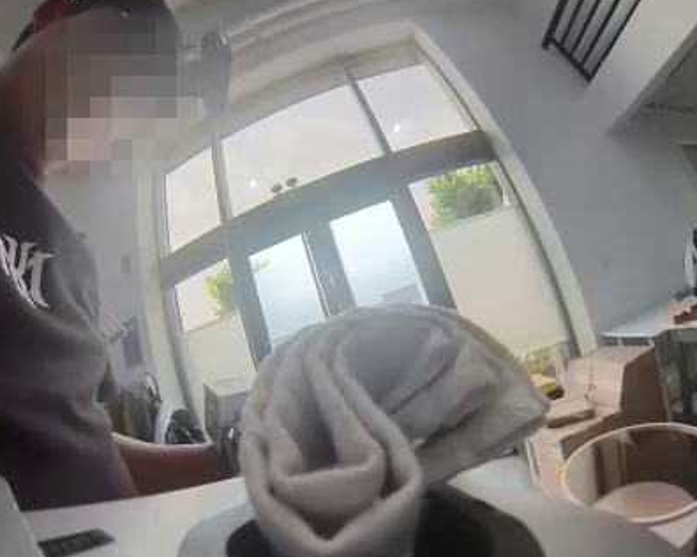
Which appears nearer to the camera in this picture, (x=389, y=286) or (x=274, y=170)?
(x=389, y=286)

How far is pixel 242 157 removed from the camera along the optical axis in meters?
2.85

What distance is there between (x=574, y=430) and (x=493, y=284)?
4.451 ft

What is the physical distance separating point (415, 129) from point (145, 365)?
11.469 ft

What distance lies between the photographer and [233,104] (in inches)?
122.18

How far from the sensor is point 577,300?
5.331 feet

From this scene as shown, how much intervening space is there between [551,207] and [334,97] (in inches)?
96.28

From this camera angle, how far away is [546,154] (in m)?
1.88

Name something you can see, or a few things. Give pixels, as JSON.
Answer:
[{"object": "cloth", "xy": [364, 448]}]

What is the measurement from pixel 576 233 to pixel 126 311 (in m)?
4.18

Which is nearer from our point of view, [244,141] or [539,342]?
[539,342]

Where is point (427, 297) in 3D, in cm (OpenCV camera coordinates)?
(63.9, 13.9, 209.1)

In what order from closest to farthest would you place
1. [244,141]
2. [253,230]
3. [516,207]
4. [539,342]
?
[539,342]
[516,207]
[253,230]
[244,141]

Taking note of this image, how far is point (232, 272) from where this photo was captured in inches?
95.27

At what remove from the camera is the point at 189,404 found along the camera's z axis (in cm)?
230.2

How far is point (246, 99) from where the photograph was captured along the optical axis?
3.08 m

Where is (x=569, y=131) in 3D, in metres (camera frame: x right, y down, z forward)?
(1.928, -1.431, 1.890)

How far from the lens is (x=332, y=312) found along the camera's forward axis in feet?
7.27
